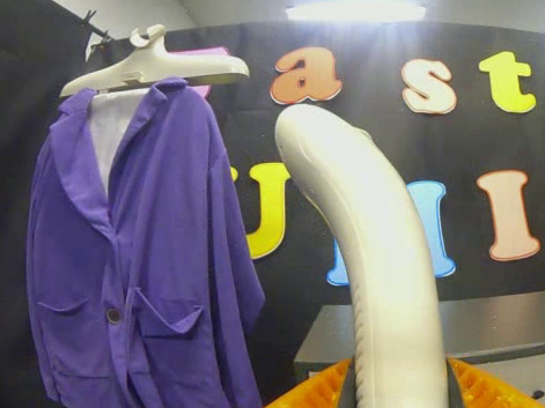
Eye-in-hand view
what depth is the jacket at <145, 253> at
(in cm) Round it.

around 51 cm

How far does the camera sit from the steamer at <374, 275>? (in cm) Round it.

around 12 cm

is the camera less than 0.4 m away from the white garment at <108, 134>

no

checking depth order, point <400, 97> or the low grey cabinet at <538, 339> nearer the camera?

the low grey cabinet at <538, 339>

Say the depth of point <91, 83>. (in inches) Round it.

around 25 in

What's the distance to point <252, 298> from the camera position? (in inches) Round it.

around 22 in

